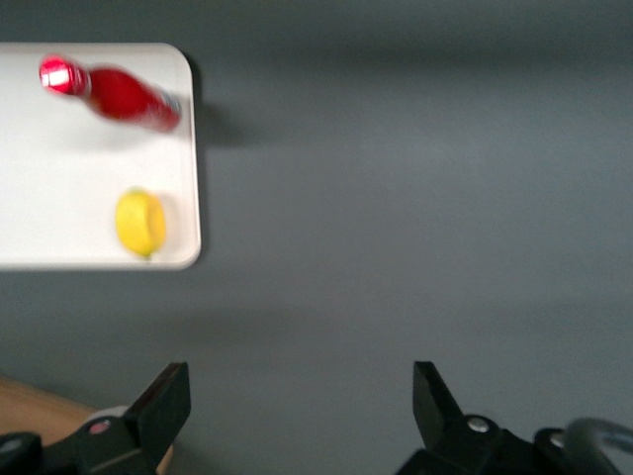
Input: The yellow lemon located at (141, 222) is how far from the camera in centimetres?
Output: 43.5 cm
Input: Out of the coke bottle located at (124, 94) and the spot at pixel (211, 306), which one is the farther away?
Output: The spot at pixel (211, 306)
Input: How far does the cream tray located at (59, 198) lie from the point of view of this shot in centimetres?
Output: 47.7 cm
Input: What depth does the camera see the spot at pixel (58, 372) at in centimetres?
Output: 51.5 cm
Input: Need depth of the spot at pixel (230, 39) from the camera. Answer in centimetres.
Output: 45.2 cm
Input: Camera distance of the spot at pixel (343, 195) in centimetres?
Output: 48.2 cm
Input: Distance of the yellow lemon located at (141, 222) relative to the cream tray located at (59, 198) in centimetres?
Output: 13.6 cm
